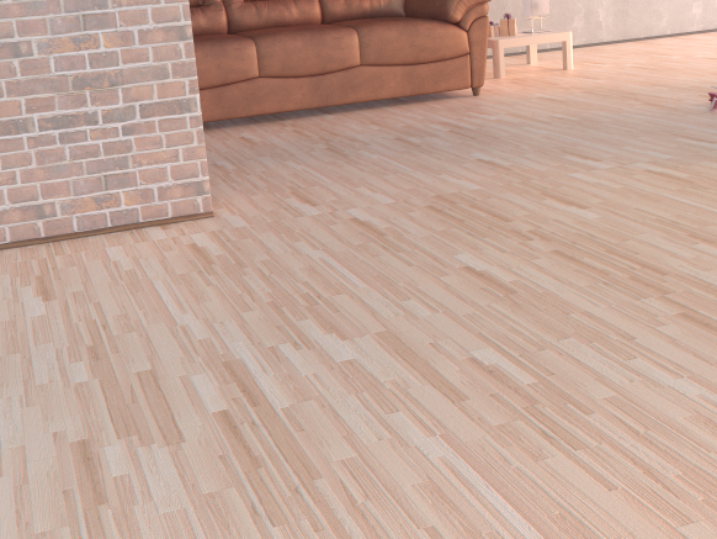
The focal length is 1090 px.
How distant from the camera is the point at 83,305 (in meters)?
2.89

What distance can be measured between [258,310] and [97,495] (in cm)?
93

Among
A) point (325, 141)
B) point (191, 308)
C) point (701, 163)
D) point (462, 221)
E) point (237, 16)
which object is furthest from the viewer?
point (237, 16)

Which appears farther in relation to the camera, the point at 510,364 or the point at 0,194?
the point at 0,194

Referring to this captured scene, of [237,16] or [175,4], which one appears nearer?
[175,4]

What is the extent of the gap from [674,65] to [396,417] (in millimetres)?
5185

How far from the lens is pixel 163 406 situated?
7.21 ft

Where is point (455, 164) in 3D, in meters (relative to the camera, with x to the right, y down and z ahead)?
(0.38, -0.41, 4.27)

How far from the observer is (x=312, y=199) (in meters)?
3.88

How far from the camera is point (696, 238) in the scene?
3017 mm

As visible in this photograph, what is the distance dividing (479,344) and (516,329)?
12 centimetres

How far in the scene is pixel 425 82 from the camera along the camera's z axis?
5.92 m

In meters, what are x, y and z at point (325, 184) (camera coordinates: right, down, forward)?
(-0.12, -0.32, 4.11)

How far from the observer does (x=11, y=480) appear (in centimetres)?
194

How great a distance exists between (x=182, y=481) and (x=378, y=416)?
0.39 m

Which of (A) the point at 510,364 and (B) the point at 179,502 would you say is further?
(A) the point at 510,364

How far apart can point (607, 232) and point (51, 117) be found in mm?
1781

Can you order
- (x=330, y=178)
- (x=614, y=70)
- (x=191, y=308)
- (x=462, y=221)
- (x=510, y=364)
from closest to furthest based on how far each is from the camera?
(x=510, y=364) → (x=191, y=308) → (x=462, y=221) → (x=330, y=178) → (x=614, y=70)

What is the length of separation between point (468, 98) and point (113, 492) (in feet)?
14.7

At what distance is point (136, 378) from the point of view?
7.74ft

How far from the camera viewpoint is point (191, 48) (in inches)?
141

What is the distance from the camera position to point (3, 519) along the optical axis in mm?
1805

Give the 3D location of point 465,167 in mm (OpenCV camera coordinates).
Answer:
(412, -396, 4207)
